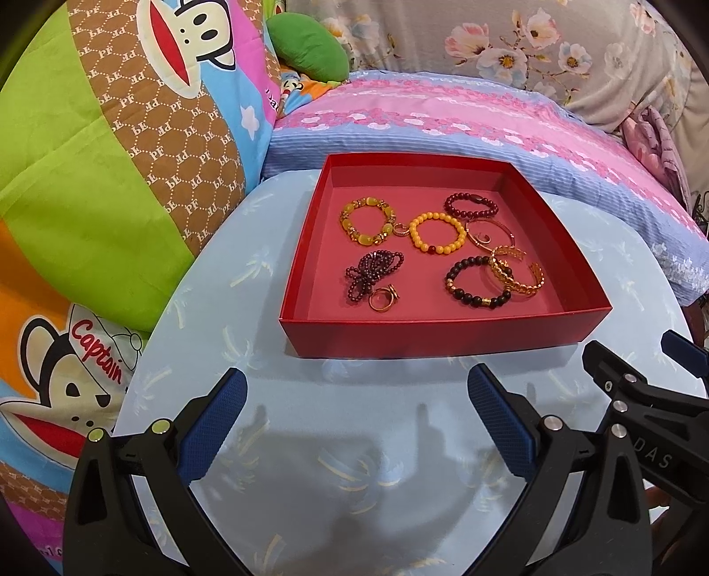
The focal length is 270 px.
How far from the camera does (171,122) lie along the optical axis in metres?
0.208

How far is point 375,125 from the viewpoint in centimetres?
40.4

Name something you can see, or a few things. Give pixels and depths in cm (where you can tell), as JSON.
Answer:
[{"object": "red box", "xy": [443, 339], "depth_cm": 16.2}, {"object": "gold cuff", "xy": [516, 270], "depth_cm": 23.0}, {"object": "black bead bracelet", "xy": [477, 284]}]

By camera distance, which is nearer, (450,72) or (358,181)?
(358,181)

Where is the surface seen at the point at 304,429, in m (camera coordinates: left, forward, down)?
(0.033, 0.158, 0.092)

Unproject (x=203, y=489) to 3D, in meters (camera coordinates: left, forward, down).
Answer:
(0.103, 0.126, 0.137)

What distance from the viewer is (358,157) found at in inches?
12.03

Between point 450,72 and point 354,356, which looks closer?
point 354,356

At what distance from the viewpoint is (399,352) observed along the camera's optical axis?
0.177 metres

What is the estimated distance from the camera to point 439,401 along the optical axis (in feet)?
0.539

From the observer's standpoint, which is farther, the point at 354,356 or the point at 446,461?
the point at 354,356

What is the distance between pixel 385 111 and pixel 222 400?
22.05 inches

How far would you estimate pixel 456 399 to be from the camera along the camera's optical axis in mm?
164

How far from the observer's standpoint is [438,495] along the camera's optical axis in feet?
0.409

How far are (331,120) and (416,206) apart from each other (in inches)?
10.88

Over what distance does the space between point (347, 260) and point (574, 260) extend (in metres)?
0.213

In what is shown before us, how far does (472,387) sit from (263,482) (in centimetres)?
13.9

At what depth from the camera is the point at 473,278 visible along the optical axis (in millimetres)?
228
